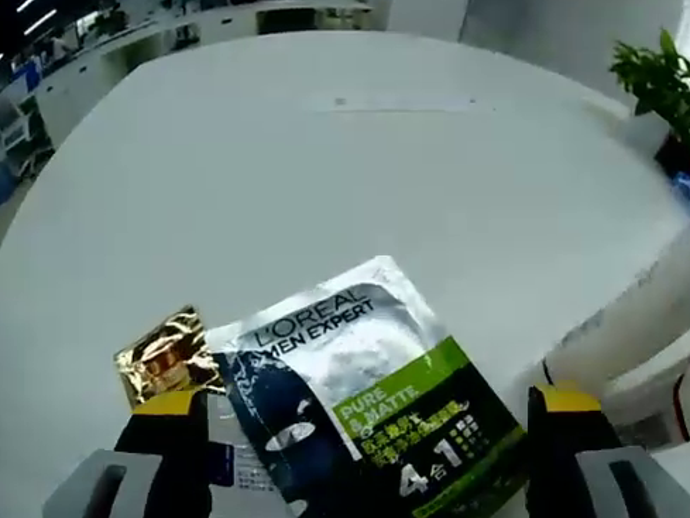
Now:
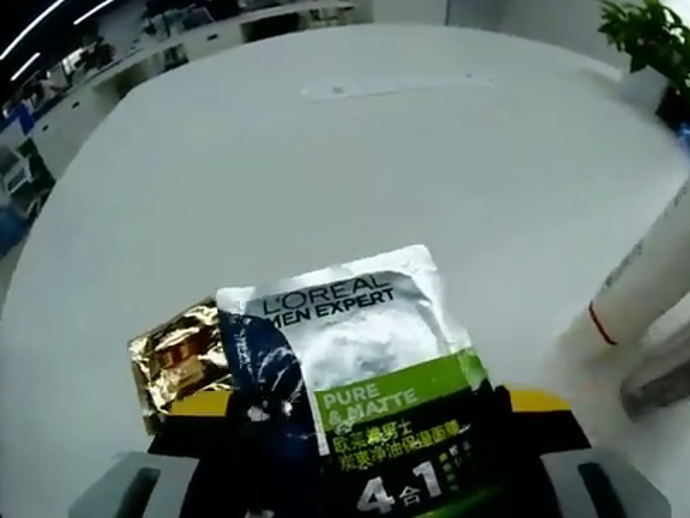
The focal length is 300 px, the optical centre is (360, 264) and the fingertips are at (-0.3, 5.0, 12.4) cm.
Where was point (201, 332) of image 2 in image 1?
[184, 339]
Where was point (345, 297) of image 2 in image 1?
[330, 315]
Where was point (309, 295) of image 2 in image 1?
[297, 320]
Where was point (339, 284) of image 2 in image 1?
[321, 304]
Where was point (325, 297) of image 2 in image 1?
[312, 318]
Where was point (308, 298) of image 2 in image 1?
[296, 323]
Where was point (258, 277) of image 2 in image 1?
[241, 293]
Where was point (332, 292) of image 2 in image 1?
[317, 313]
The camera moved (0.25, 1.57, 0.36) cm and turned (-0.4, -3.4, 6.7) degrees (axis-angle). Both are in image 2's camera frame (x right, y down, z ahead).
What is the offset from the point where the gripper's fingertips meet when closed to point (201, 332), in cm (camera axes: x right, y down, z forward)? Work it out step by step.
In image 1: (184, 339)
Lens distortion: too large to triangulate
Depth by eye ≈ 13.8 cm
Right of the camera ≈ -8.3 cm
Down from the camera ≈ 3.5 cm
From the fingertips = (right, down, depth) − fingertips = (-8.3, 3.5, 13.8) − (-0.3, 5.0, 12.4) = (-8.0, -1.5, 1.4) cm
Between the fingers? no
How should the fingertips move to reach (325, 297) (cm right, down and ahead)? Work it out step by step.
In image 1: (312, 318)
Lens distortion: too large to triangulate
Depth by eye ≈ 14.3 cm
Right of the camera = (x − centre x) × depth / focal length = (325 − 360) × 14.3 / 300 = -1.7 cm
Down from the camera = (y − centre y) × depth / focal length = (297 − 264) × 14.3 / 300 = 1.6 cm
From the fingertips = (right, down, depth) − fingertips = (-1.7, 1.6, 14.3) − (-0.3, 5.0, 12.4) = (-1.4, -3.4, 1.9) cm
Between the fingers? no
